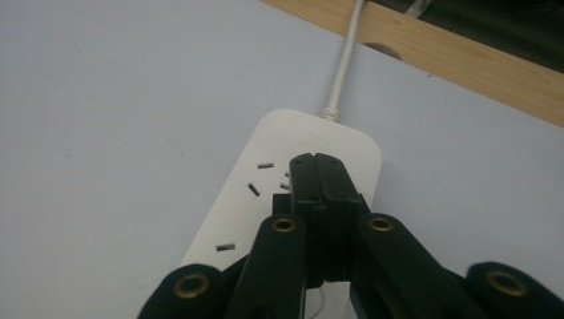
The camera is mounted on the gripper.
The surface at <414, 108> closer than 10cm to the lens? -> Nope
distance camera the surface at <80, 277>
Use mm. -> Around 140mm
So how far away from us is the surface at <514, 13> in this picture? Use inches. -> Around 50.4in
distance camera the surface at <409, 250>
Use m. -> Around 0.061m
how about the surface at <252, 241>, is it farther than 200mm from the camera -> Nope
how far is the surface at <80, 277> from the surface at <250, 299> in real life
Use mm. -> Around 133mm
